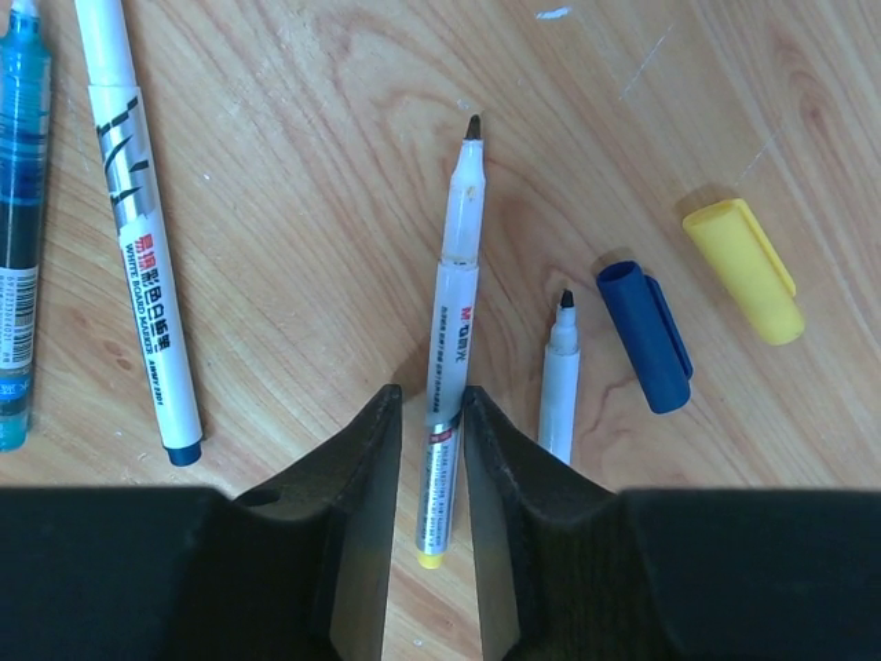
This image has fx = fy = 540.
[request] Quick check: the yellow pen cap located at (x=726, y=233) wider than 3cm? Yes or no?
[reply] no
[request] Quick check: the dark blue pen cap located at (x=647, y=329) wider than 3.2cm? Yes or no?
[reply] no
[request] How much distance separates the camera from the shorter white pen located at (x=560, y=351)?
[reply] about 13.8cm
